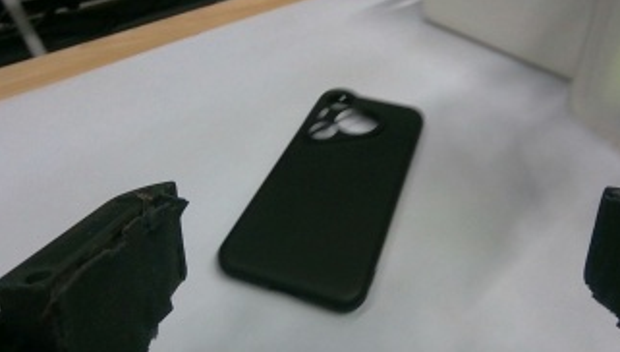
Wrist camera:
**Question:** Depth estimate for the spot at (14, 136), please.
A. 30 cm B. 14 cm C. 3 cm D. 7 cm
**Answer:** A

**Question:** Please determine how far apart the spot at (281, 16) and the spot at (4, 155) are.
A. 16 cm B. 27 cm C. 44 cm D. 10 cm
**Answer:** B

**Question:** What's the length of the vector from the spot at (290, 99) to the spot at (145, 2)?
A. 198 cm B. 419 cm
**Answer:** A

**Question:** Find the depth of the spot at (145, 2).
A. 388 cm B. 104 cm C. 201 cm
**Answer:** C

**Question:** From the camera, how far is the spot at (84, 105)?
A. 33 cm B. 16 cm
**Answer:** A

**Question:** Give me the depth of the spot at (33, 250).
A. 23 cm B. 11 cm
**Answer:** A

